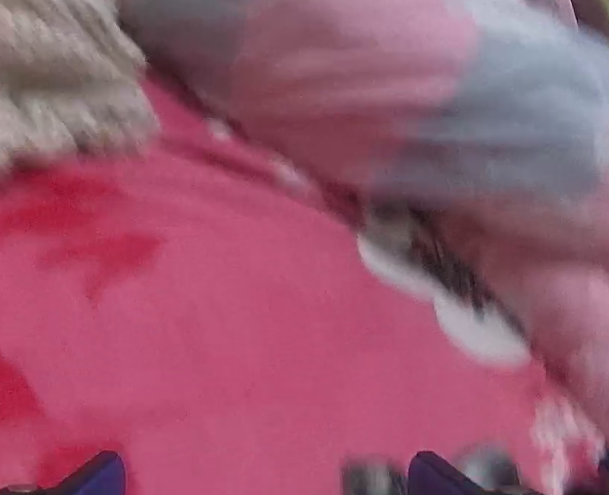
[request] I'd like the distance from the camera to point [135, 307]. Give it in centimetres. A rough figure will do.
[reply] ~25 cm
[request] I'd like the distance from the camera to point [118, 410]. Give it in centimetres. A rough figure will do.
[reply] ~21 cm
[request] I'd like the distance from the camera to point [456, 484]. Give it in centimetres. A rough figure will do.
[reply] ~11 cm
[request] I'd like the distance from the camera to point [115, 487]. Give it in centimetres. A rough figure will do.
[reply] ~12 cm
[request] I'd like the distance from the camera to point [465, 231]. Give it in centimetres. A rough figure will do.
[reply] ~45 cm
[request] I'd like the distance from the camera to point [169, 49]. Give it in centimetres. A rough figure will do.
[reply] ~45 cm
